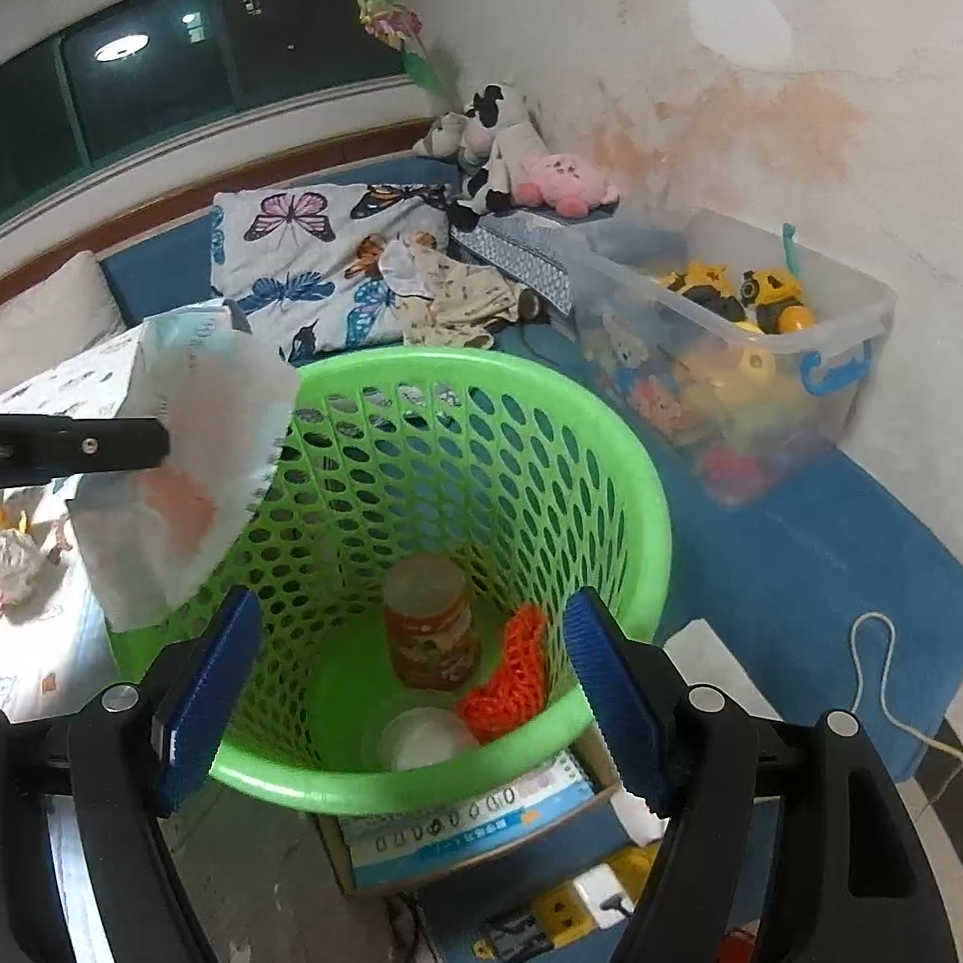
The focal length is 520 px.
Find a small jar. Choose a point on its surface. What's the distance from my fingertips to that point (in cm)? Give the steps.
Where the fingertips would meet: pixel (415, 602), depth ≈ 12.9 cm
Small jar: pixel (429, 613), depth ≈ 33.0 cm
Forward = object depth - fingertip depth = 33.0 - 12.9 = 20.1 cm
Right of the fingertips ≈ 1.1 cm
Down from the fingertips ≈ 6.4 cm
Total distance = sqrt(forward^2 + right^2 + down^2) = sqrt(20.1^2 + 1.1^2 + 6.4^2) = 21.1 cm
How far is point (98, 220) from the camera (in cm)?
159.7
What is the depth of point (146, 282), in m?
1.168
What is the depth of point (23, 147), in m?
1.402
